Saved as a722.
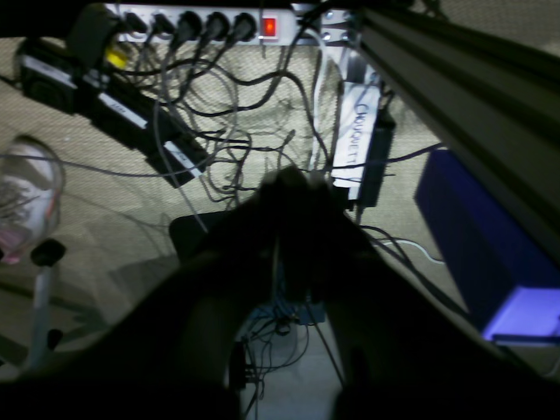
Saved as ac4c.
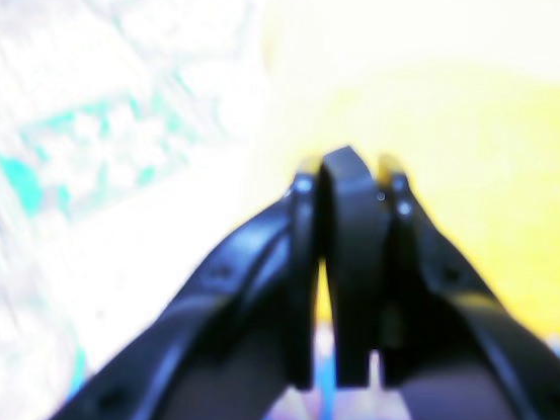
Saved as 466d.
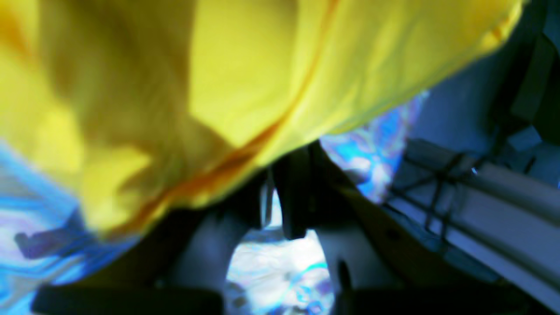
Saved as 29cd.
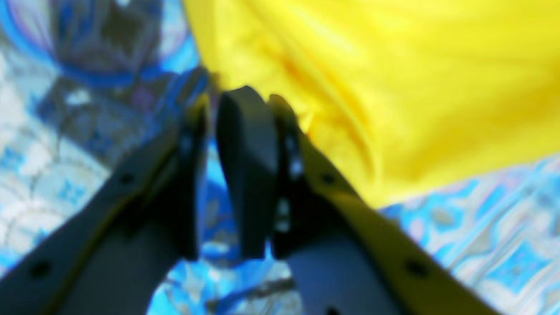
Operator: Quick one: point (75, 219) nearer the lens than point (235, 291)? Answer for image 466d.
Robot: yes
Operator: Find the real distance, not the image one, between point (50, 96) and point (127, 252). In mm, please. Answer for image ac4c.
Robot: 126 mm
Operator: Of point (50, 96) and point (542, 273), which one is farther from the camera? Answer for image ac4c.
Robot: point (50, 96)
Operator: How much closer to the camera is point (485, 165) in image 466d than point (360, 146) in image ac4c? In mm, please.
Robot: 94 mm
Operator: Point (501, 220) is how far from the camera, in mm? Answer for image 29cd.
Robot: 227 mm
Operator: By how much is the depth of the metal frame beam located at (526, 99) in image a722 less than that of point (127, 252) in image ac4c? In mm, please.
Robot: 79 mm
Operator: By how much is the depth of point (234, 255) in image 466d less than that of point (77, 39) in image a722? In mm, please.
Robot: 369 mm
